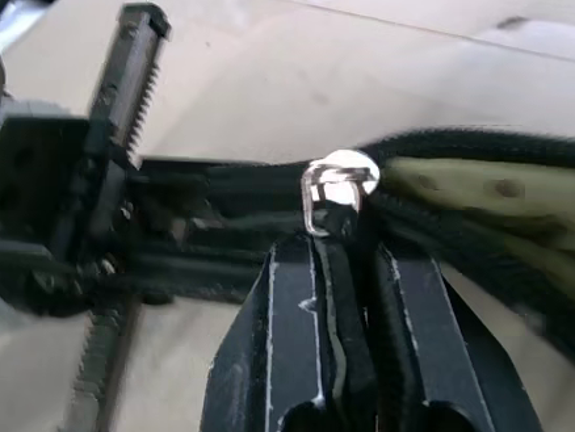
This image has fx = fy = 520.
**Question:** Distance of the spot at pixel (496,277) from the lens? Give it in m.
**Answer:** 0.078 m from the camera.

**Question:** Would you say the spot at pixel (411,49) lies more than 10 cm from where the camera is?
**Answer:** Yes

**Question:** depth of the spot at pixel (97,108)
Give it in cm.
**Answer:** Roughly 14.2 cm from the viewpoint.

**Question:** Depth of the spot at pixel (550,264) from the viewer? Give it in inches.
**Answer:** Its depth is about 3.3 in.

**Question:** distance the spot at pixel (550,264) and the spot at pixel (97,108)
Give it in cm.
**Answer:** I'd say 11.8 cm.

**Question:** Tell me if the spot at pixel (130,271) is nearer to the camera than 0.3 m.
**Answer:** Yes

